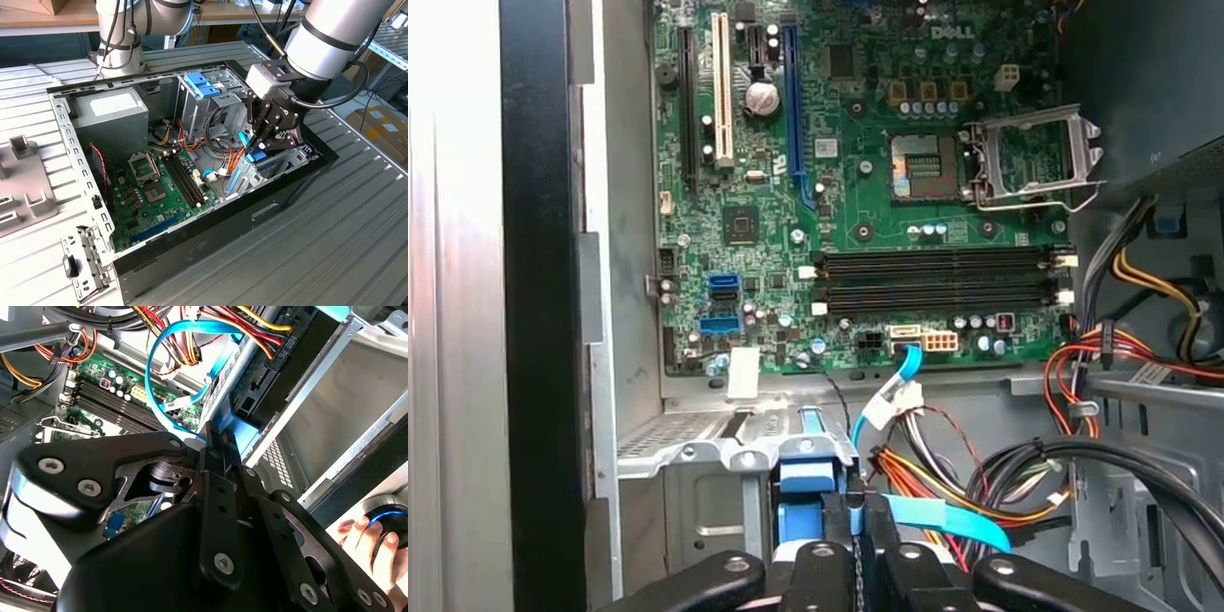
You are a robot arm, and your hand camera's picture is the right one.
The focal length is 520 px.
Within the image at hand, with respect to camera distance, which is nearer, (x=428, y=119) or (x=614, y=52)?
(x=614, y=52)

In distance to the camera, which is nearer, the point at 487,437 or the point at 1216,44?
the point at 1216,44

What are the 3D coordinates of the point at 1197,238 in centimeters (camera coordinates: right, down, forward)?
(24.2, -4.3, 32.8)

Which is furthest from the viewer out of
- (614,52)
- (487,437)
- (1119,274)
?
(487,437)

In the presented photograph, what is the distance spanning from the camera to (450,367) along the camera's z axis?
1.012 ft

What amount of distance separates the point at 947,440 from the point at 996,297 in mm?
91

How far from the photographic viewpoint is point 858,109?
313 mm

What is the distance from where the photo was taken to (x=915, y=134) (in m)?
0.313

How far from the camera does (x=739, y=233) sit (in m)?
0.303

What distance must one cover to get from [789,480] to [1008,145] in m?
0.251

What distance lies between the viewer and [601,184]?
0.155 m

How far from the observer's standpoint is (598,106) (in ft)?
0.513

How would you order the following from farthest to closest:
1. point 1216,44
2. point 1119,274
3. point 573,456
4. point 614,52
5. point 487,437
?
1. point 487,437
2. point 1119,274
3. point 614,52
4. point 1216,44
5. point 573,456

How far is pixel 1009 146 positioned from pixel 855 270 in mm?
122

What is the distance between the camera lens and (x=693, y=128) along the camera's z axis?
300mm

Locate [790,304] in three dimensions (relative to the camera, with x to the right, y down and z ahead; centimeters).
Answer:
(-1.5, 0.0, 30.2)

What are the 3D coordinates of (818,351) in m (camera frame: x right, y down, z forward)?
(0.001, 0.026, 0.293)

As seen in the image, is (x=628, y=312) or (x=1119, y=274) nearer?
(x=628, y=312)

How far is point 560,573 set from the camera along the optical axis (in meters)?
0.138

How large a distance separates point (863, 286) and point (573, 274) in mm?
181

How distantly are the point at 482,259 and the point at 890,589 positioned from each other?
314 mm

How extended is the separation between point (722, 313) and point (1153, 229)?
274 millimetres

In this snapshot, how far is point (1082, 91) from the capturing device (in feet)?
0.995
